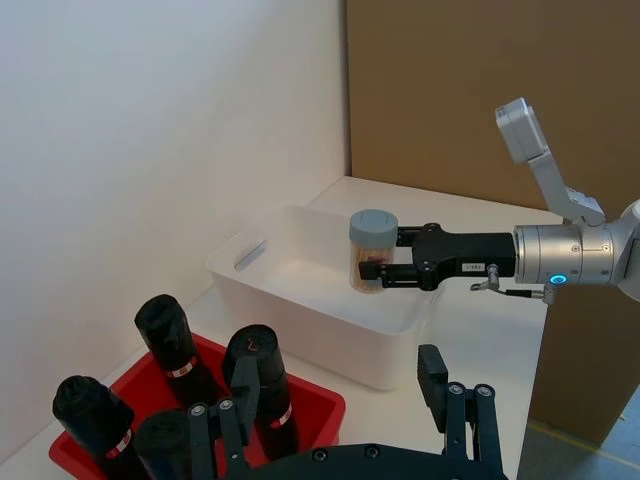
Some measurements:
- With the gripper opened to 9 cm, will the light blue lid at 374,227 fit between the fingers? Reply YES or NO.
- YES.
- Estimate the true distance between the white box at 281,272 and the black roll at 87,409. Use cm.
- Approximately 39.1 cm.
- Which has the lower depth value, the black roll at 87,409 or the light blue lid at 374,227?
- The black roll.
- How far into the scene is the white box at 281,272, counting from the camera in cm?
- Approximately 67.8 cm.
